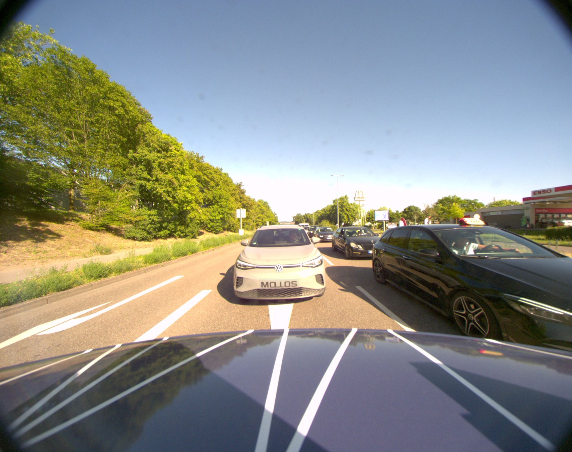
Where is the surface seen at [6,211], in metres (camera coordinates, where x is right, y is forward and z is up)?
(-15.19, 10.87, 0.89)

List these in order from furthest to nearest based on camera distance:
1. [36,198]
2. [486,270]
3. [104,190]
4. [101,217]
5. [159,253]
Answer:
[104,190], [101,217], [36,198], [159,253], [486,270]

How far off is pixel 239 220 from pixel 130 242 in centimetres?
2699

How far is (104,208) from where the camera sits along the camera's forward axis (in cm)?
1425

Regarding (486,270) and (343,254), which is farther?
(343,254)

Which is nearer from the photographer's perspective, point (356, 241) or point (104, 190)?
point (356, 241)

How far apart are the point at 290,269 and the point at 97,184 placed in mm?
17681

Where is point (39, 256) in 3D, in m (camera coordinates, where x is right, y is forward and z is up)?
(-10.70, 8.66, -1.20)

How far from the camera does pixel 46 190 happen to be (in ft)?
35.8

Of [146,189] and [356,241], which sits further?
[146,189]

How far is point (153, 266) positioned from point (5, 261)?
5.10m

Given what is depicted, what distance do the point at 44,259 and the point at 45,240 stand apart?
260 centimetres

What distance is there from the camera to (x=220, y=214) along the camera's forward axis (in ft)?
97.1

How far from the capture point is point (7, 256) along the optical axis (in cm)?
790

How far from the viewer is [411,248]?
479 cm

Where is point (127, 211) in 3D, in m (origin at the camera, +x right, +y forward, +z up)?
(-12.98, 16.39, 1.34)

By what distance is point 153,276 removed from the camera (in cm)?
762

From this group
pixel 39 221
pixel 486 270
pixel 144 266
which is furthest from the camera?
pixel 39 221

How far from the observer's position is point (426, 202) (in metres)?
38.7

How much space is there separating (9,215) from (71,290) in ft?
36.1

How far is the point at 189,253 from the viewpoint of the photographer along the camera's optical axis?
11.2m

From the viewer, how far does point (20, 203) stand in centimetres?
1001

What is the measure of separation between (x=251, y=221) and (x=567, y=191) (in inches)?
2149
